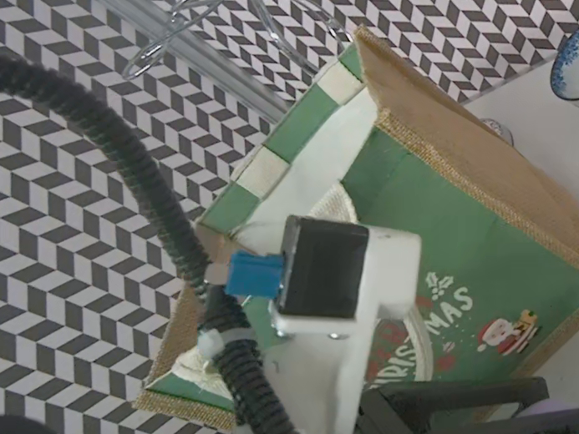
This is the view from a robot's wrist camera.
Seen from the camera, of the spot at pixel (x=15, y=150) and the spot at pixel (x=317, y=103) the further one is the spot at pixel (x=15, y=150).
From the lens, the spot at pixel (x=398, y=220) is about 15 inches away.
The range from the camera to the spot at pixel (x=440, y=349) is 17 inches.
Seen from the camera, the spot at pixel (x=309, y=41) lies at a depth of 33 inches.
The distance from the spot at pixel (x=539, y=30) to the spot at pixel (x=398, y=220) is 16 inches.
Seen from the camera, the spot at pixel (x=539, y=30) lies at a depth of 25 inches.
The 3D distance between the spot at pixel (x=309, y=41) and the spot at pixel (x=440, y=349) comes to 21 inches.
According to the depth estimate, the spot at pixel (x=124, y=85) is 36 inches from the camera.
